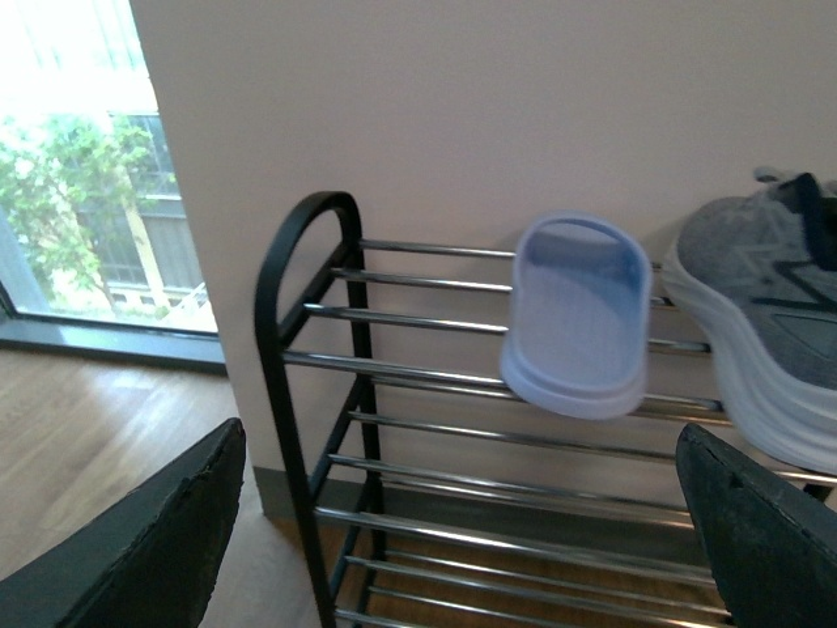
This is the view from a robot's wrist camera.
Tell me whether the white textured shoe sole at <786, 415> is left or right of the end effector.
The answer is right.

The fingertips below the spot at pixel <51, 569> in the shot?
No.

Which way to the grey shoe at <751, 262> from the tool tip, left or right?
Hmm, right.

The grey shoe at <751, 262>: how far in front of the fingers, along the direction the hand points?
Approximately 22.1 cm.

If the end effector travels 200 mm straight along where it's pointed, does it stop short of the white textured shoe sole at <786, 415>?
No.

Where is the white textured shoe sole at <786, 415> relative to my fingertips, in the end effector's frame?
It's 18.5 cm right, 11.0 cm down and 13.5 cm forward in the gripper's frame.

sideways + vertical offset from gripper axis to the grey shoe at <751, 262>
The in-plane displacement from the gripper axis to the grey shoe at <751, 262> amounts to 19.8 cm right and 6.0 cm down.

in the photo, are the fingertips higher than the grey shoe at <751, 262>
No.

